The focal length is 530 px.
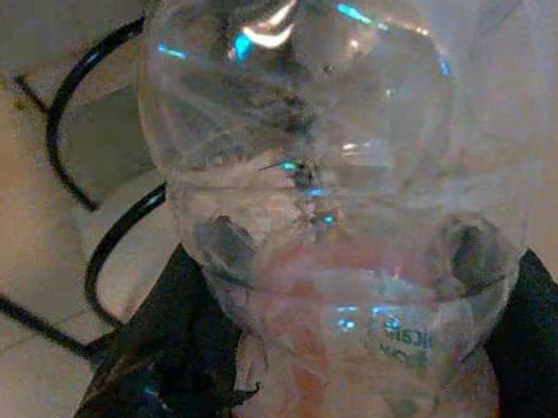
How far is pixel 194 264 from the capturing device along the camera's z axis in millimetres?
75

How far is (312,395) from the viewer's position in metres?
0.065

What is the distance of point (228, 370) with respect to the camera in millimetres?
69

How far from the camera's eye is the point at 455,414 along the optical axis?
0.204ft

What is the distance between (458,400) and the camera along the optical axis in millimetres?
63

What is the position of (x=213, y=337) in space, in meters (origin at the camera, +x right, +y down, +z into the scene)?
(-0.008, 0.017, 0.069)

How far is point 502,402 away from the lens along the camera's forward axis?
0.064 metres

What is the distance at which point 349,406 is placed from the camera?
0.207 feet

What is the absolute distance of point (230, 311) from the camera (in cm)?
7.1

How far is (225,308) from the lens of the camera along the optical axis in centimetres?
7.2
